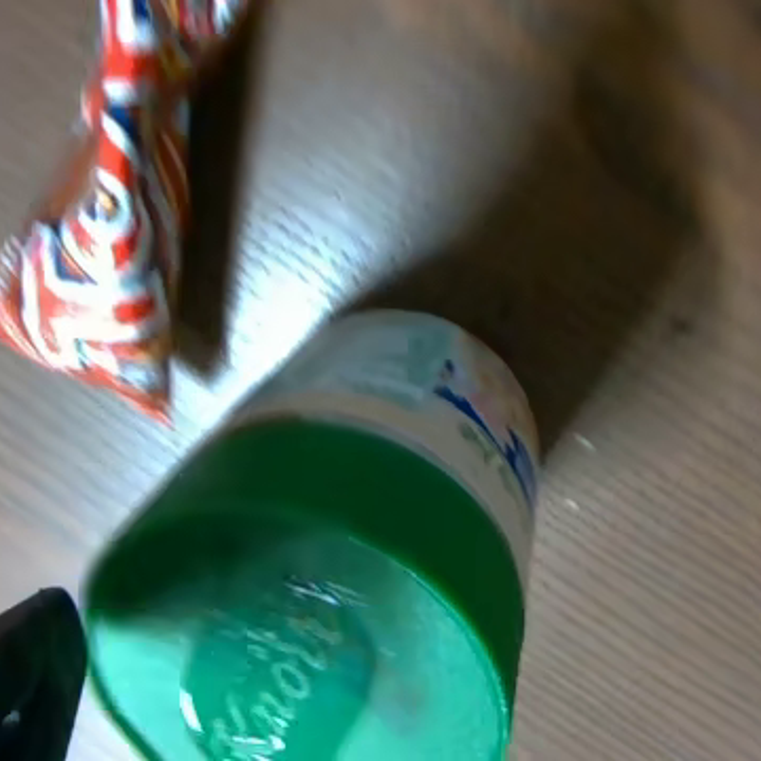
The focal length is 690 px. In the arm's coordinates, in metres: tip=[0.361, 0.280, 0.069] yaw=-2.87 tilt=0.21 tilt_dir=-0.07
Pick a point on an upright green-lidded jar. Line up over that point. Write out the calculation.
Upright green-lidded jar: at (307, 567)
Going straight down, the gripper lands at: (408, 629)
Error right in the picture ≈ -0.011 m
Error up in the picture ≈ 0.015 m
Picture right, in the arm's axes = (cos(yaw), sin(yaw)) = (cos(-2.87), sin(-2.87)) = (-0.963, -0.268)
Picture up, in the arm's axes = (-sin(yaw), cos(yaw)) = (0.268, -0.963)
Move = error right × picture right + error up × picture up = -0.011 × (-0.963, -0.268) + 0.015 × (0.268, -0.963) = (0.015, -0.011) m
New position = tip + move = (0.361, 0.280) + (0.015, -0.011) = (0.376, 0.269) m
Distance to move = √(0.015² + (-0.011)²) = 0.019 m
Lined up before moving (within 0.02 m)? 0.019 < 0.02, so yes
